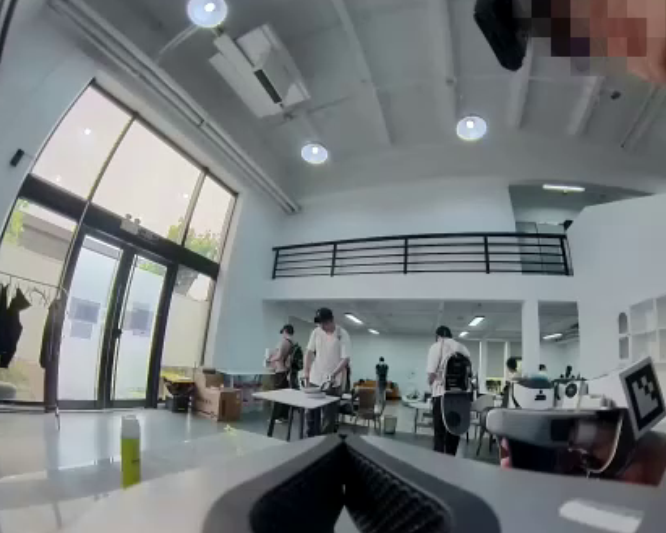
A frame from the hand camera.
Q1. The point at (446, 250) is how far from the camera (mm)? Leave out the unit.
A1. 4298

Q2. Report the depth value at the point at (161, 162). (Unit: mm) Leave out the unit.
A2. 3550

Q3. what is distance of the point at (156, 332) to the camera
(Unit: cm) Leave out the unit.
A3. 318.3

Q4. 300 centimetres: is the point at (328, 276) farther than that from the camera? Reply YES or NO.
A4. YES

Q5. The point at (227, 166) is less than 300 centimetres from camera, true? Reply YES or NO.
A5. NO

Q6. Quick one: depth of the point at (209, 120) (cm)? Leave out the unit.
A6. 361.8

